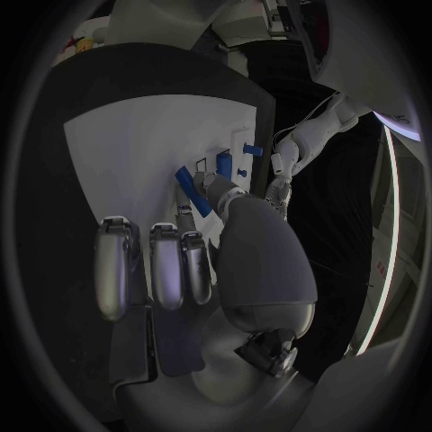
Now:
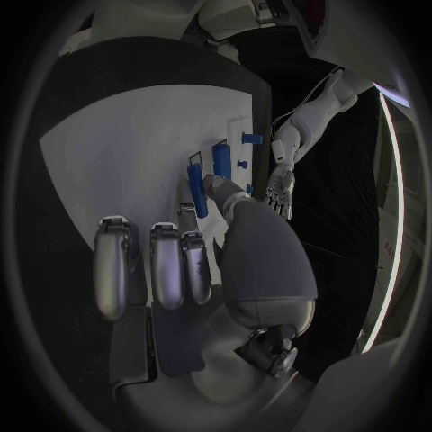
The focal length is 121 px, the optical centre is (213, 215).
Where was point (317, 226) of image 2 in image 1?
[311, 240]
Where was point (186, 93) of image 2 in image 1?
[197, 102]
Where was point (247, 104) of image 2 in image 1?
[250, 117]
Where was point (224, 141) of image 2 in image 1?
[227, 151]
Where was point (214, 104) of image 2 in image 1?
[221, 115]
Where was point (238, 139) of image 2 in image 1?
[239, 149]
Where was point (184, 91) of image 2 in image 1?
[195, 101]
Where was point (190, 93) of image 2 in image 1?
[200, 103]
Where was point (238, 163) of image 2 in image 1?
[238, 171]
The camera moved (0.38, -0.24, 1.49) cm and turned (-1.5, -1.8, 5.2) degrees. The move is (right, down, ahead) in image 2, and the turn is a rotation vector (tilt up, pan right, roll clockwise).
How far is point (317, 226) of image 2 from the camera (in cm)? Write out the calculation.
Match in image 1: (311, 240)
Lens distortion: too large to triangulate
Estimated depth: about 72.5 cm
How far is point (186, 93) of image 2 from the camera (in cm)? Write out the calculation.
Match in image 1: (197, 102)
Lens distortion: too large to triangulate
Estimated depth: about 11.1 cm
